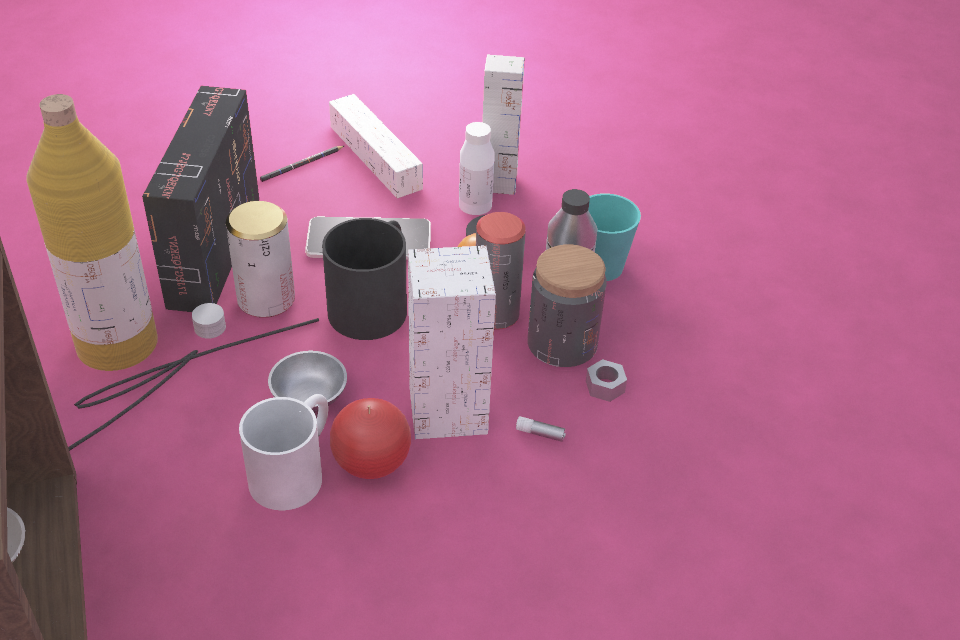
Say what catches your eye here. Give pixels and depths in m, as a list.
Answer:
- battery (540,429): 1.215 m
- cup (614,220): 1.407 m

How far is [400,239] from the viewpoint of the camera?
1300 millimetres

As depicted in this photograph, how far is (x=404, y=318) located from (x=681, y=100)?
0.603 meters

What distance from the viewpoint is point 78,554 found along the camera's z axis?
1083mm

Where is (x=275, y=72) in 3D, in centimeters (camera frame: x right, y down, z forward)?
(-29.7, -35.9, 171.2)

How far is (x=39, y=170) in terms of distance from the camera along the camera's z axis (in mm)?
1112

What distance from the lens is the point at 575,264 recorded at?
124.2 centimetres

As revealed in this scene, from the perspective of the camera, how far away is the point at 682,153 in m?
1.598

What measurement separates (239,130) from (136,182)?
0.218 m

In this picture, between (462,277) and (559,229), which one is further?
(559,229)

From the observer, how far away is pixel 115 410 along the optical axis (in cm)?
123.2

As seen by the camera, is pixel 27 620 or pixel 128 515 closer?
pixel 27 620

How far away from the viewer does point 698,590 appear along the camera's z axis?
3.591 ft

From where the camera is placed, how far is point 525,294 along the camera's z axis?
138.3cm

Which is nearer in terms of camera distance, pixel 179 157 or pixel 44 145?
pixel 44 145

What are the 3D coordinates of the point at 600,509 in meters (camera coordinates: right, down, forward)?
(0.118, 0.186, 1.159)

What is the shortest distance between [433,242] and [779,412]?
46.3 centimetres

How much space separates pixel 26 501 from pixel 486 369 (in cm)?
45.7
